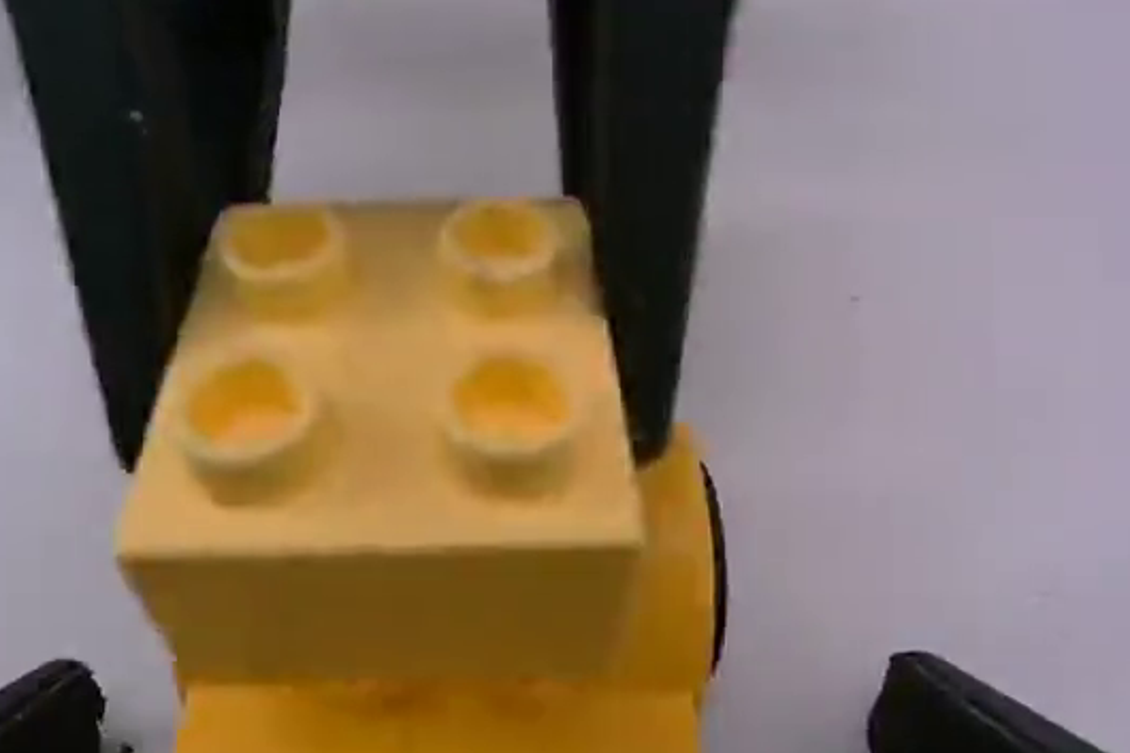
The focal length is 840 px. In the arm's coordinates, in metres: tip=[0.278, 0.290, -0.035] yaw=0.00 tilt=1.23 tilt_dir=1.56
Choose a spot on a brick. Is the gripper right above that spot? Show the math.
Brick: pixel (389, 495)
Going straight down, the gripper lands at: (492, 704)
Error right in the image ≈ -0.007 m
Error up in the image ≈ -0.009 m (measured parallel to the ground, though from here the point appears above the landing spot)
Image right, in the arm's axes = (cos(yaw), sin(yaw)) = (cos(0.00), sin(0.00)) = (1.000, 0.000)
Image up, in the arm's axes = (-sin(yaw), cos(yaw)) = (0.000, 1.000)
Move = error right × image right + error up × image up = -0.007 × (1.000, 0.000) + (-0.009) × (0.000, 1.000) = (-0.007, -0.009) m
Goal = tip + move = (0.278, 0.290) + (-0.007, -0.009) = (0.271, 0.281) m
Distance to move = √((-0.007)² + (-0.009)²) = 0.011 m
Lined up (within 0.02 m)? 0.011 < 0.02, so yes
